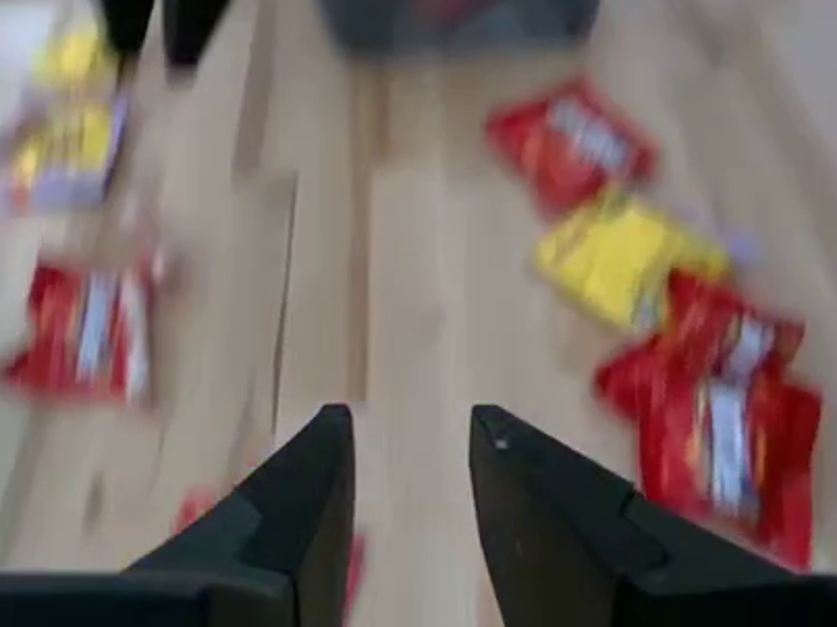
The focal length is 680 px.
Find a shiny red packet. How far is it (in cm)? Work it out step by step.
Location: (727, 339)
Edge pixels: (669, 316), (793, 357)
Apparent span = sqrt((793 - 669)^2 + (357 - 316)^2) = 131 px
Actual span: about 5.3 cm
Depth = focal length * actual span / apparent span = 680 * 5.3 / 131 = 27.5 cm
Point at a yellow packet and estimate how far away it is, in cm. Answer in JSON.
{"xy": [607, 256], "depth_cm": 32.5}
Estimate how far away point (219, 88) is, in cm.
46.8
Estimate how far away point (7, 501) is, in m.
0.318
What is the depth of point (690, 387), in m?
0.278
